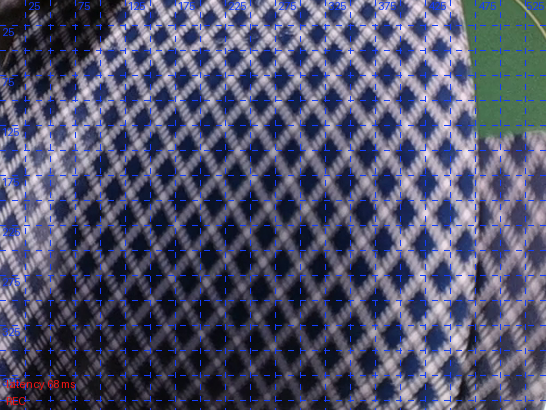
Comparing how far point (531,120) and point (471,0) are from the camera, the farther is point (471,0).
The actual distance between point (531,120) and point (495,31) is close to 0.097 metres.
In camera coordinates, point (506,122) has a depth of 0.246 metres.
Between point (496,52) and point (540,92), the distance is 0.054 metres.
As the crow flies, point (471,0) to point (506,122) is 0.143 metres.
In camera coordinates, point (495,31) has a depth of 0.270 metres.
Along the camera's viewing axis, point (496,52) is 0.265 metres out.
